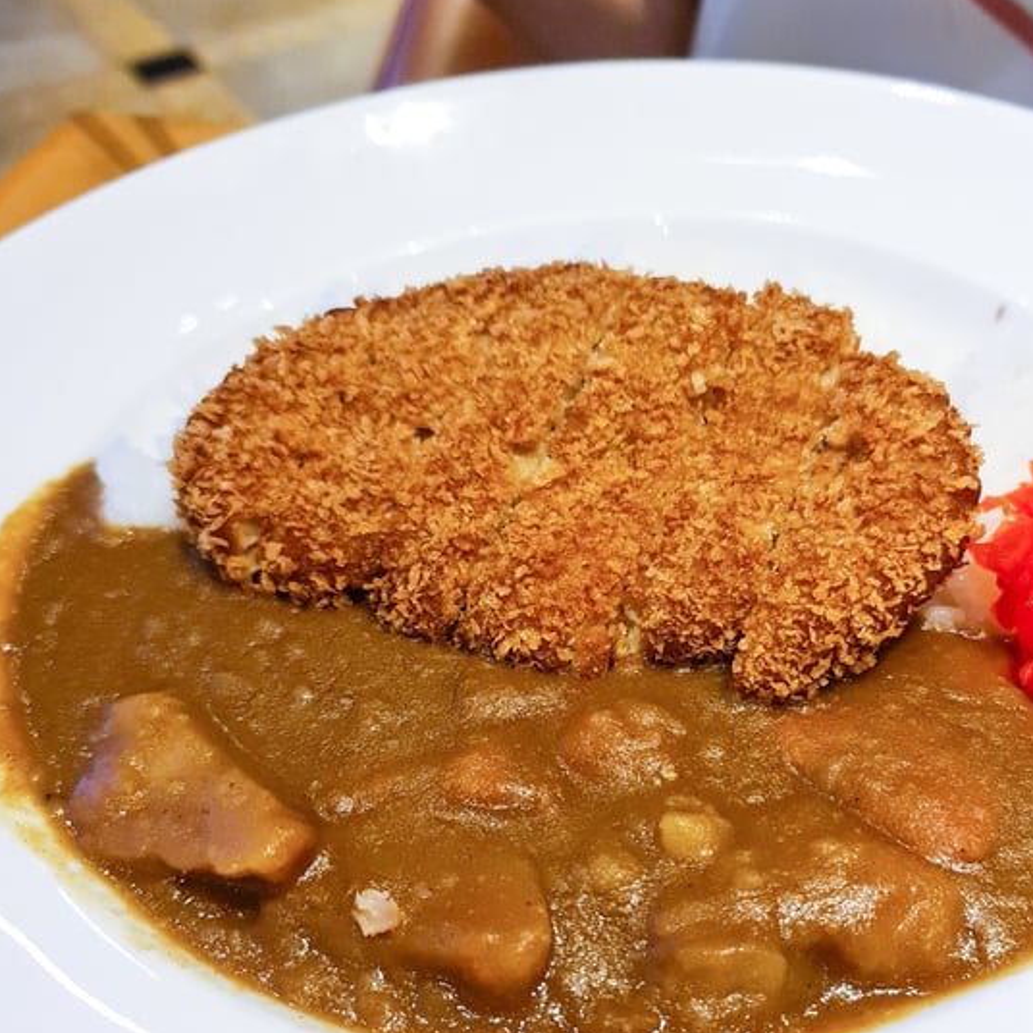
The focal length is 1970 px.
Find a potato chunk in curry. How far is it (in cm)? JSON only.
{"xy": [182, 800], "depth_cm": 32.3}
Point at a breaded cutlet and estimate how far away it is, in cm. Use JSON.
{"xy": [588, 476], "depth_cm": 36.5}
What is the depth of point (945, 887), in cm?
31.3
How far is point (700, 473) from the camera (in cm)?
36.5
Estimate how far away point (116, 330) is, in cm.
40.5
